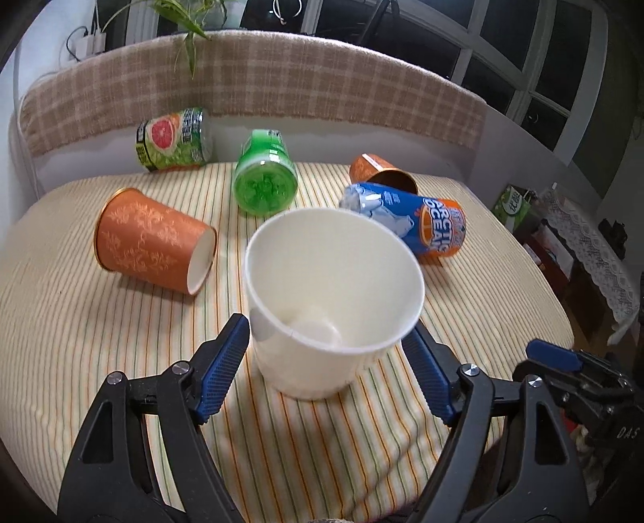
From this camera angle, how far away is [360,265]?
130mm

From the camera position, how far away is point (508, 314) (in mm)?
225

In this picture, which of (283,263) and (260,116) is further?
(260,116)

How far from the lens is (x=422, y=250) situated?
8.98 inches

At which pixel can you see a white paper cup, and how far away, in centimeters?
[330, 298], 14.4 centimeters

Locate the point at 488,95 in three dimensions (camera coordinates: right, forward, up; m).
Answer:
(1.100, 1.113, 1.054)

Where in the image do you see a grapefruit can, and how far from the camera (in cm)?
(173, 139), 24.2 cm

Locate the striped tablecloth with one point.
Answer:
[101,342]

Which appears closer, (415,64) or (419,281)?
(419,281)

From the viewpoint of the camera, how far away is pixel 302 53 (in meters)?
0.262

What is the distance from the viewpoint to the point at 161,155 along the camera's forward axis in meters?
0.250

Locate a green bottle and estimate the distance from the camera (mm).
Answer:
(266,177), 220 mm

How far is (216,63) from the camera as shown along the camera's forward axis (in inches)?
9.40

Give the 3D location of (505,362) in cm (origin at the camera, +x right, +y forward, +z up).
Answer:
(18.2, 17.9, -10.8)

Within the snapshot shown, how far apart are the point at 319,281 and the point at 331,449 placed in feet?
0.351

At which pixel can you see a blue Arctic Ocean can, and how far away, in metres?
(415, 221), 0.209 metres

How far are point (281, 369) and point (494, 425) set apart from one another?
0.191 metres

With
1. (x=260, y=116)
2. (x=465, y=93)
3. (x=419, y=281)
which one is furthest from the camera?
(x=465, y=93)

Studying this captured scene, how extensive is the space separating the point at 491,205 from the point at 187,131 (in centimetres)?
85.2

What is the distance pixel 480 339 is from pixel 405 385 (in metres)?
0.102

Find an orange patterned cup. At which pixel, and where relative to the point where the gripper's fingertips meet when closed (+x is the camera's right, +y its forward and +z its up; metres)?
[153, 241], offset (-0.109, 0.003, 0.043)

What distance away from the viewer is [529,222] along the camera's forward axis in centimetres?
58.0

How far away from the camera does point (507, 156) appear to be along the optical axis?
52.4 cm
